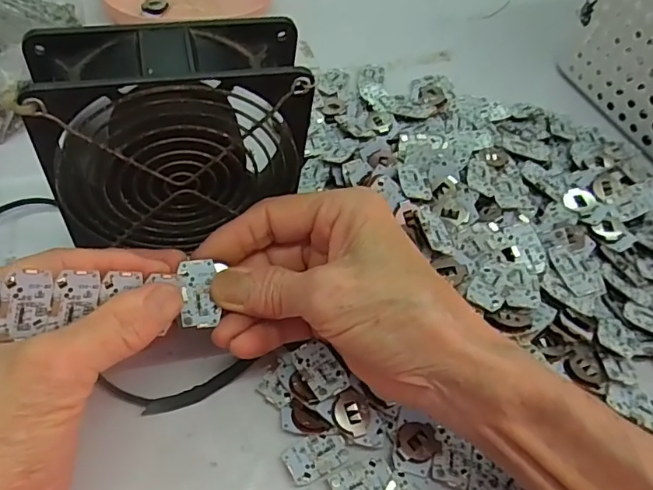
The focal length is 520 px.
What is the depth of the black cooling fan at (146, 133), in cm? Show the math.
Edges: (16, 98), (314, 96)
Actual size ≈ 14.8 cm
Apparent size = √((314 − 16)² + (98 − 96)²) = 298 px
Depth = focal length × actual size ÷ apparent size = 520 × 14.8 ÷ 298 = 25.8 cm
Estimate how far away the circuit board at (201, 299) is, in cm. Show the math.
Edges: (201, 259), (201, 328)
Actual size ≈ 3.0 cm
Apparent size = 328 − 259 = 69 px
Depth = focal length × actual size ÷ apparent size = 520 × 3.0 ÷ 69 = 22.6 cm
